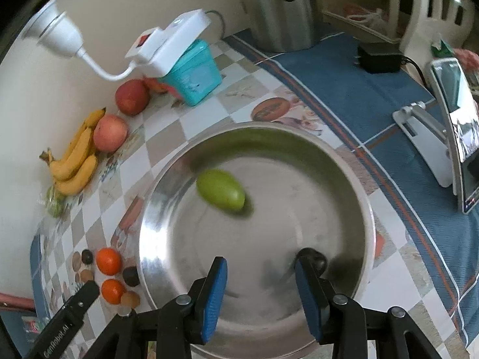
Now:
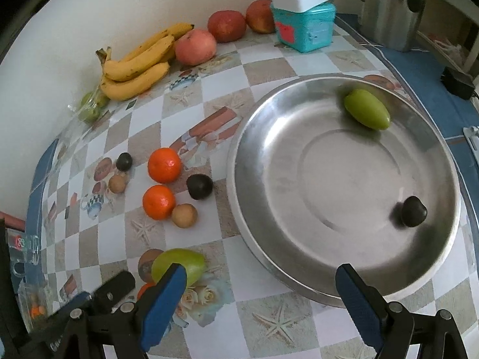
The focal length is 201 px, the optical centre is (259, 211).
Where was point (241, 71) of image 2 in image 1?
[144, 151]
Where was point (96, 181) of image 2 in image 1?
[75, 272]
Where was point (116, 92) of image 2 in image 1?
[66, 189]
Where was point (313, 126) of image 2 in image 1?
[201, 197]
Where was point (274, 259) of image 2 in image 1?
hidden
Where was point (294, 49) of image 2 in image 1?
[186, 105]
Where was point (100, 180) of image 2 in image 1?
[77, 271]
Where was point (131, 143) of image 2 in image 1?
[88, 238]
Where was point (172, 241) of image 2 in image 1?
hidden
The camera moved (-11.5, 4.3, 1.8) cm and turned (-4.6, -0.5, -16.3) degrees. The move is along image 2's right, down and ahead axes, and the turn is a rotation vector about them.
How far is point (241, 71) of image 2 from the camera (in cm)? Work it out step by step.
In image 1: (144, 151)
Lens distortion: too large to triangulate
Estimated depth ≈ 24.2 cm
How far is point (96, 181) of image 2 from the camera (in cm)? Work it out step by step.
In image 1: (75, 272)
Lens distortion: too large to triangulate
Estimated depth ≈ 25.1 cm
